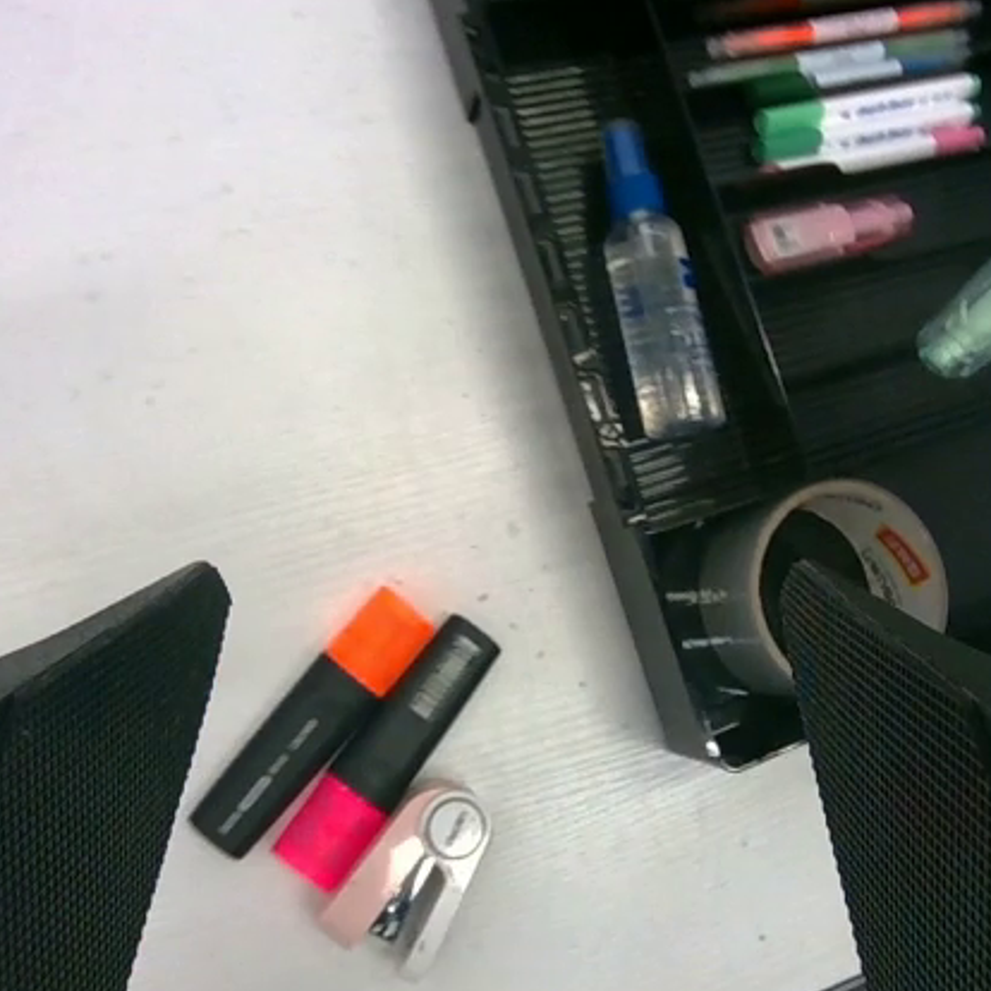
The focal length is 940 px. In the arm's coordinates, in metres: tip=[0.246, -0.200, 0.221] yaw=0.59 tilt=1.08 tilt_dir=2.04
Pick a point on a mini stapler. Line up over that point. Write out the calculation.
Mini stapler: pixel (403, 891)
Going straight down, the gripper lands at: (388, 668)
Error right in the picture ≈ 0.007 m
Error up in the picture ≈ -0.074 m
Picture right, in the arm's axes = (cos(yaw), sin(yaw)) = (cos(0.59), sin(0.59)) = (0.831, 0.556)
Picture up, in the arm's axes = (-sin(yaw), cos(yaw)) = (-0.556, 0.831)
Move = error right · picture right + error up · picture up = 0.007 · (0.831, 0.556) + (-0.074) · (-0.556, 0.831) = (0.047, -0.058) m
Target = tip + move = (0.246, -0.200) + (0.047, -0.058) = (0.293, -0.258) m
Length of the move = √(0.047² + (-0.058)²) = 0.075 m
Already lined up (within 0.02 m)? 0.075 ≥ 0.02, so no
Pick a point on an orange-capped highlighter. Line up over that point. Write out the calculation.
Orange-capped highlighter: pixel (329, 704)
Going straight down, the gripper lands at: (388, 668)
Error right in the picture ≈ -0.021 m
Error up in the picture ≈ -0.013 m
Picture right, in the arm's axes = (cos(yaw), sin(yaw)) = (cos(0.59), sin(0.59)) = (0.831, 0.556)
Picture up, in the arm's axes = (-sin(yaw), cos(yaw)) = (-0.556, 0.831)
Move = error right · picture right + error up · picture up = -0.021 · (0.831, 0.556) + (-0.013) · (-0.556, 0.831) = (-0.010, -0.022) m
Target = tip + move = (0.246, -0.200) + (-0.010, -0.022) = (0.236, -0.222) m
Length of the move = √((-0.010)² + (-0.022)²) = 0.024 m
Already lined up (within 0.02 m)? 0.024 ≥ 0.02, so no
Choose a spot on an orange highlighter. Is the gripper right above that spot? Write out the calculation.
Orange highlighter: pixel (877, 22)
Going straight down, the gripper lands at: (388, 668)
Error right in the picture ≈ 0.216 m
Error up in the picture ≈ 0.303 m
Picture right, in the arm's axes = (cos(yaw), sin(yaw)) = (cos(0.59), sin(0.59)) = (0.831, 0.556)
Picture up, in the arm's axes = (-sin(yaw), cos(yaw)) = (-0.556, 0.831)
Move = error right · picture right + error up · picture up = 0.216 · (0.831, 0.556) + 0.303 · (-0.556, 0.831) = (0.011, 0.372) m
Target = tip + move = (0.246, -0.200) + (0.011, 0.372) = (0.257, 0.172) m
Length of the move = √(0.011² + 0.372²) = 0.372 m
Lined up (within 0.02 m)? 0.372 ≥ 0.02, so no
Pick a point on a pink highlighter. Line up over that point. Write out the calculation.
Pink highlighter: pixel (786, 238)
Going straight down, the gripper lands at: (388, 668)
Error right in the picture ≈ 0.161 m
Error up in the picture ≈ 0.183 m
Picture right, in the arm's axes = (cos(yaw), sin(yaw)) = (cos(0.59), sin(0.59)) = (0.831, 0.556)
Picture up, in the arm's axes = (-sin(yaw), cos(yaw)) = (-0.556, 0.831)
Move = error right · picture right + error up · picture up = 0.161 · (0.831, 0.556) + 0.183 · (-0.556, 0.831) = (0.032, 0.242) m
Target = tip + move = (0.246, -0.200) + (0.032, 0.242) = (0.278, 0.042) m
Length of the move = √(0.032² + 0.242²) = 0.244 m
Already lined up (within 0.02 m)? 0.244 ≥ 0.02, so no
